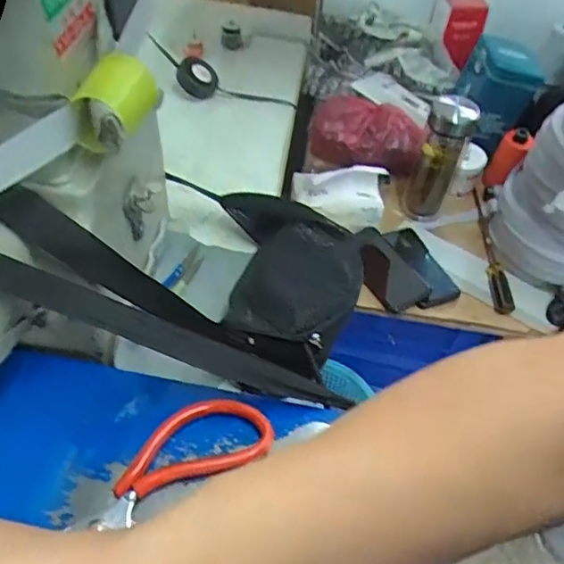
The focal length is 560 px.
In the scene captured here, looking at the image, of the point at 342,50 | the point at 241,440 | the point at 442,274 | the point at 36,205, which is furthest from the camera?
the point at 342,50

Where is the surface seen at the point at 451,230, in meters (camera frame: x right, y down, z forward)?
(0.290, -0.088, 0.962)

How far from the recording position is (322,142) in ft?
3.545

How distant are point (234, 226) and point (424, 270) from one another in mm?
437

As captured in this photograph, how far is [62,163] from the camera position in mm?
348

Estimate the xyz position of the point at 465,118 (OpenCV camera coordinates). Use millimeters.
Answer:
(302, -270, 925)

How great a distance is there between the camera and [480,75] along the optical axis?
1.223 meters

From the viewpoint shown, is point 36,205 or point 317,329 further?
point 317,329

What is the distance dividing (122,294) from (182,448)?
112mm

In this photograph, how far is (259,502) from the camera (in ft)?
0.685

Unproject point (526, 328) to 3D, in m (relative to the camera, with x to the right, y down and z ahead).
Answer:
(0.377, 0.072, 0.867)

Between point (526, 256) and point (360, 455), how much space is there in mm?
774

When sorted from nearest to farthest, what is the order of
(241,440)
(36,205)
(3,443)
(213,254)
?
1. (36,205)
2. (241,440)
3. (3,443)
4. (213,254)

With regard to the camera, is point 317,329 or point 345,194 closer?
point 317,329

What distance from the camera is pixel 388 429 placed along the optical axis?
9.23 inches

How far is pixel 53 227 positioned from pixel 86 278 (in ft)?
0.128

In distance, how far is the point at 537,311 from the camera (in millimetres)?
876

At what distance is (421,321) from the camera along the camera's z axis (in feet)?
2.798

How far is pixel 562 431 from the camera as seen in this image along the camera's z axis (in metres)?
0.225

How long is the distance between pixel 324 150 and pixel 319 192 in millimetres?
228

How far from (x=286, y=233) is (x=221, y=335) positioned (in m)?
0.151

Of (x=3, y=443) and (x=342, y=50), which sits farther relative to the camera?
(x=342, y=50)

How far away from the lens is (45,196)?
0.345m
